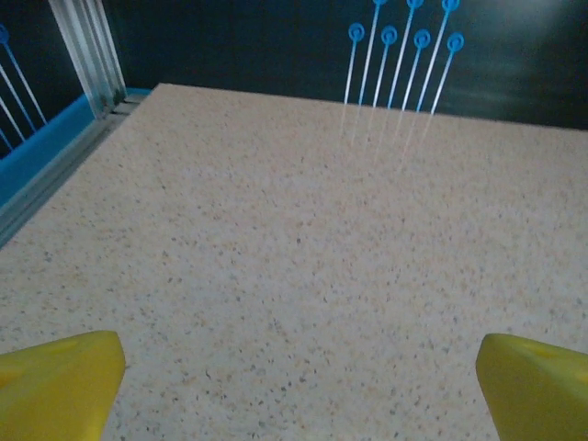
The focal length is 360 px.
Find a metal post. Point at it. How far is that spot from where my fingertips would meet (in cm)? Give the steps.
Where the fingertips would meet: pixel (298, 351), depth ≈ 9.3 cm
Metal post: pixel (87, 50), depth ≈ 43.3 cm
Forward = object depth − fingertip depth = 43.3 − 9.3 = 34.0 cm
Right of the fingertips ≈ -25.4 cm
Down from the fingertips ≈ -24.1 cm
Straight-line distance = √(forward² + right² + down²) = √(34.0² + (-25.4)² + (-24.1)²) = 48.8 cm
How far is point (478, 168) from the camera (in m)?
0.37
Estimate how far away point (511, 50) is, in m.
0.39
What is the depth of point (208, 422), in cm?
19.2
